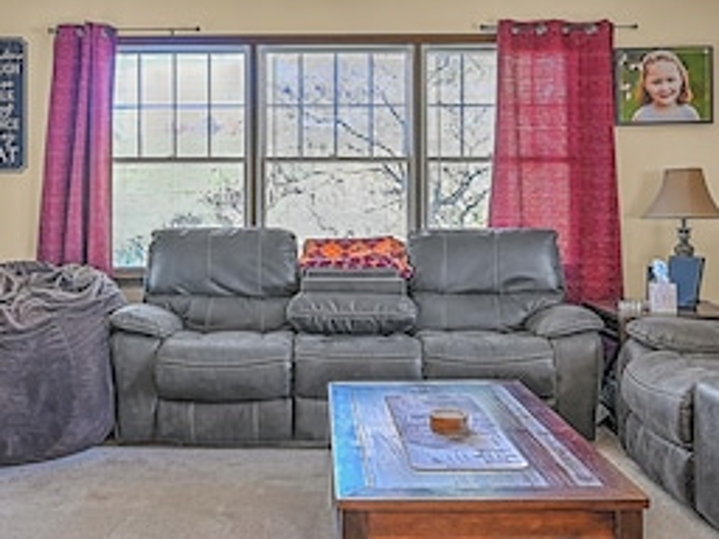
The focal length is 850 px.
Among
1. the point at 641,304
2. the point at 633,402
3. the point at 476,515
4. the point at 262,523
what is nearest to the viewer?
the point at 476,515

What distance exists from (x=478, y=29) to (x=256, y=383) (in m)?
2.47

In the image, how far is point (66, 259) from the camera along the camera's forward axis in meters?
4.78

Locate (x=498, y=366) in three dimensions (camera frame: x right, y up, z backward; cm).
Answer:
(63, -44, -397)

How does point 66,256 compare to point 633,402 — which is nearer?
point 633,402

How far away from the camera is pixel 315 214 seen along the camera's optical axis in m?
5.06

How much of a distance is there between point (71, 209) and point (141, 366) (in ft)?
4.26

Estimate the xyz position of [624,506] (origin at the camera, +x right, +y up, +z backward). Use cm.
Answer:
(60, -53, -199)

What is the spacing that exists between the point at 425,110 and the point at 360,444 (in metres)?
2.95

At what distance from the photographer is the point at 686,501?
3220 millimetres

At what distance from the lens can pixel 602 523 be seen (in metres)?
2.03

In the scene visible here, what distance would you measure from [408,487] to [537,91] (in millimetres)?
3304

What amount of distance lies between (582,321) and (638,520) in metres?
2.19

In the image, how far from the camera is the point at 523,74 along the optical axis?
15.8ft

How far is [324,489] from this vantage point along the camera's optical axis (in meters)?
3.38

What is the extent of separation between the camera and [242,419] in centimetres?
393

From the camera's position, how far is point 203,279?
4470 mm

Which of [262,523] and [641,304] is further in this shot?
[641,304]

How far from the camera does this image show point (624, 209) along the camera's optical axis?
5.03 meters

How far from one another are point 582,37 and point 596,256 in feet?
4.14

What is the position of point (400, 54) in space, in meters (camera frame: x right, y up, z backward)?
(0.24, 1.29, -4.96)

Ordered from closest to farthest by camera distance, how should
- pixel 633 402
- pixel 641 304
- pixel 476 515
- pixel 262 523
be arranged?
pixel 476 515 < pixel 262 523 < pixel 633 402 < pixel 641 304

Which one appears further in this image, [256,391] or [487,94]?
[487,94]
